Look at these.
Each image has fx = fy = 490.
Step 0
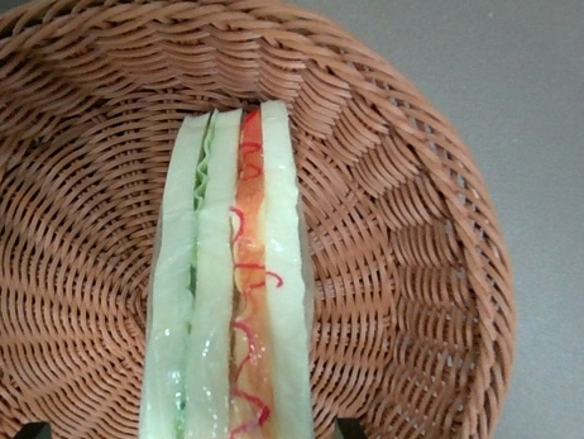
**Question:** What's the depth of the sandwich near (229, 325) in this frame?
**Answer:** Roughly 14.8 centimetres

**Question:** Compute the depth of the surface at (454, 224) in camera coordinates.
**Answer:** Roughly 19.7 centimetres

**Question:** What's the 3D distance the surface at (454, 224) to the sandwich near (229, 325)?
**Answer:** Roughly 10.0 centimetres

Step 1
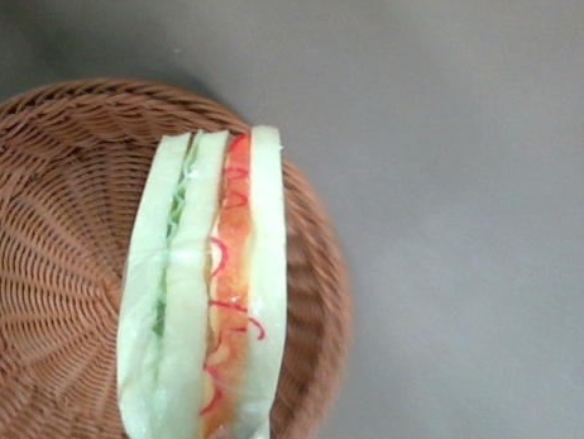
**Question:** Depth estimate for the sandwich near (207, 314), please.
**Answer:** Roughly 13.8 centimetres

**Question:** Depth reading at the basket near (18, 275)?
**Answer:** Roughly 33.3 centimetres

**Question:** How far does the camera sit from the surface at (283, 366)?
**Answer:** Roughly 33.3 centimetres

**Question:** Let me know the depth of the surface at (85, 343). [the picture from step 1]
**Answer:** Roughly 34.1 centimetres

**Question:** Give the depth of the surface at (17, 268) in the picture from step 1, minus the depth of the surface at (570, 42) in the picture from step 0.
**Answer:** 9.5 centimetres

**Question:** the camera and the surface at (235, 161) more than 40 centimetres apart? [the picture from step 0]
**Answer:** No

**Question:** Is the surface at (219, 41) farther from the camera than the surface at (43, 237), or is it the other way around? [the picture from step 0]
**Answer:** The surface at (43, 237)

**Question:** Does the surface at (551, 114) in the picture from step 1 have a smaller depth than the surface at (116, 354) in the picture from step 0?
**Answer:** No

